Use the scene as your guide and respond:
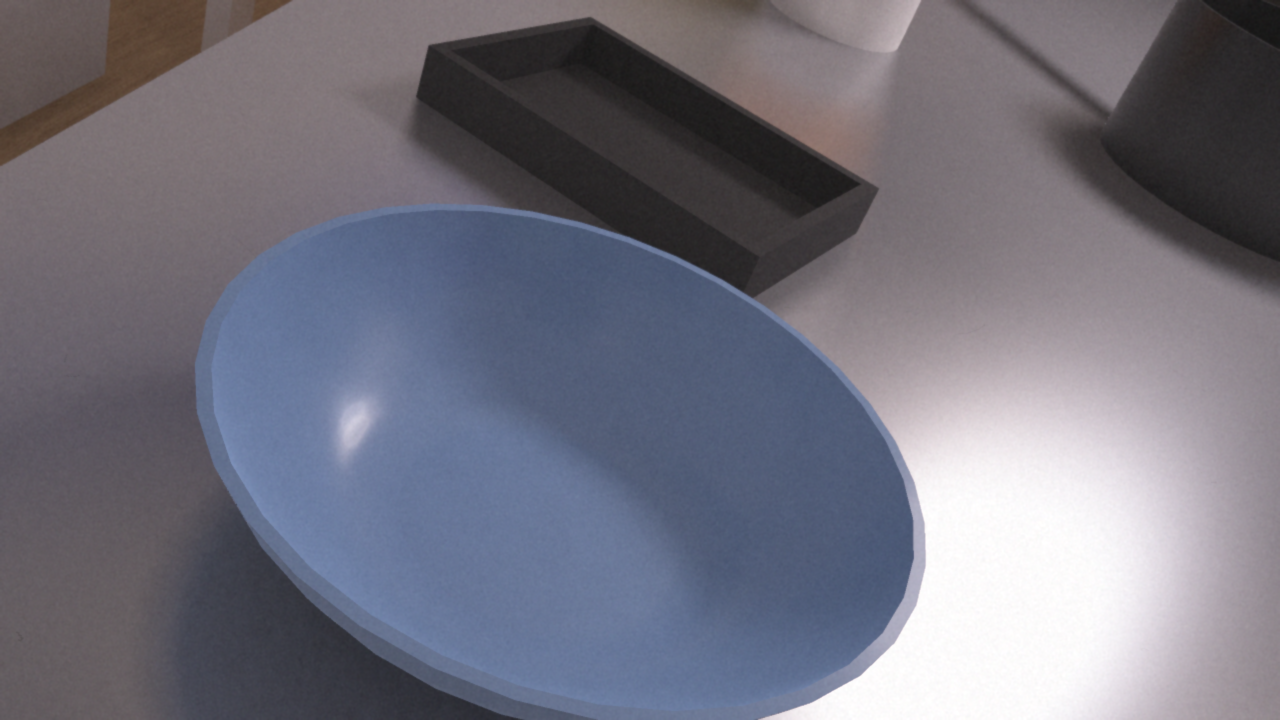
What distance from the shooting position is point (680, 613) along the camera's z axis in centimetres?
26.4

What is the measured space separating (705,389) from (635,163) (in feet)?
0.526

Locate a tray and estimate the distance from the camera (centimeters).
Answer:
(654, 140), 47.0 centimeters

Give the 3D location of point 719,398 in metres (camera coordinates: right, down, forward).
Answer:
(0.021, 0.010, 0.310)

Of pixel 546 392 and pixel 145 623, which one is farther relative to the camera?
pixel 546 392

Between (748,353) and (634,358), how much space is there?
31 millimetres

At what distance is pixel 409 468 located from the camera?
272mm

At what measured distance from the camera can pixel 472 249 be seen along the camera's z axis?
0.998ft

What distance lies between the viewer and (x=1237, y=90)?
601 millimetres

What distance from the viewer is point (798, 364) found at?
304mm

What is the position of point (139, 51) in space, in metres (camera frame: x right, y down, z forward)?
(-0.784, -0.483, 1.807)

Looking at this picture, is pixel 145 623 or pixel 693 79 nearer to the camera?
pixel 145 623

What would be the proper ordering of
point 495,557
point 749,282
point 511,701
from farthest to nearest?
1. point 749,282
2. point 495,557
3. point 511,701

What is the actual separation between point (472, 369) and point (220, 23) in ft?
5.449

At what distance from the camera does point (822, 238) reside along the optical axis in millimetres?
431

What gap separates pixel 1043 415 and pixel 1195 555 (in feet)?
0.220

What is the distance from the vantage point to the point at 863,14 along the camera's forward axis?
2.187ft

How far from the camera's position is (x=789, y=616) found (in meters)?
0.257
